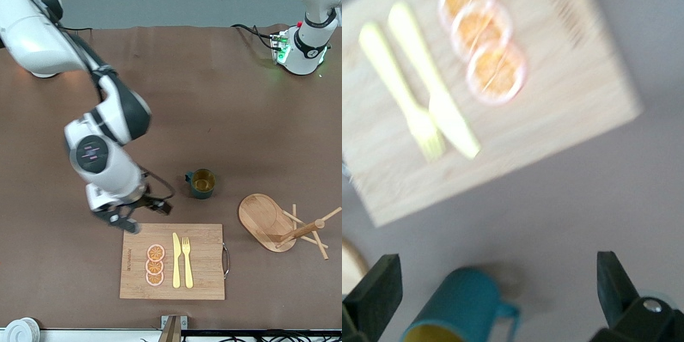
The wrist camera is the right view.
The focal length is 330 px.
Before grasping the cup at <456, 313>, what lateral and vertical alignment move is needed? (in mm)
=> left 53, down 131
How far forward of the tool tip is the cup at <456, 313>, along the tool axis? (in mm) Leave out the unit.
=> 147
